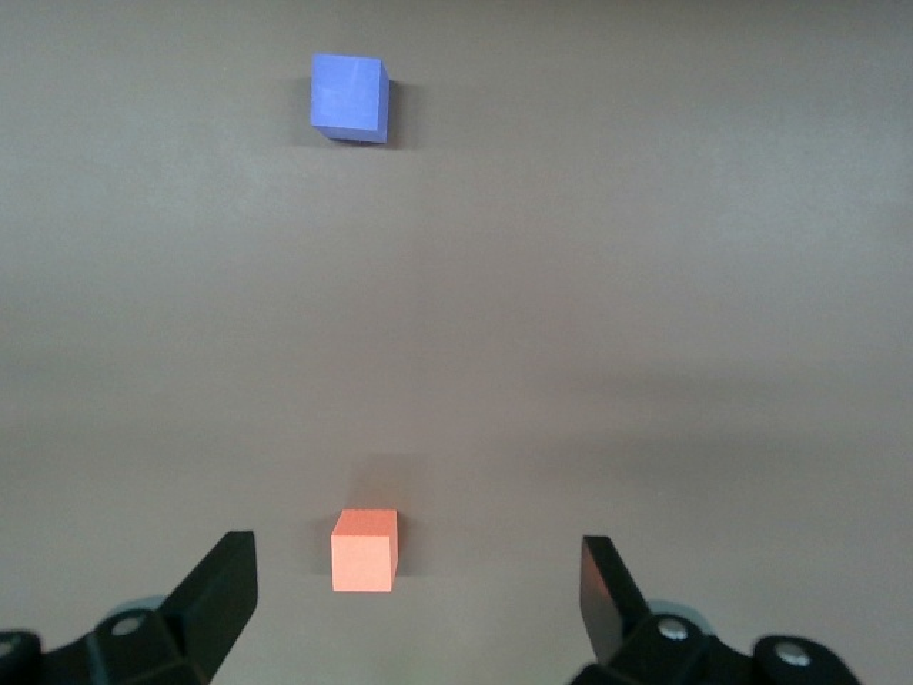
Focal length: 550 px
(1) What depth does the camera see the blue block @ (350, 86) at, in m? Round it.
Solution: Approx. 0.48 metres
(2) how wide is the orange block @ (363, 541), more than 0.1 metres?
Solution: No
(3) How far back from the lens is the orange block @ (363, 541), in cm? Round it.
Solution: Approx. 56 centimetres
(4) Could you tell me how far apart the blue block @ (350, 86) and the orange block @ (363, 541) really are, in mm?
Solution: Approx. 432 millimetres
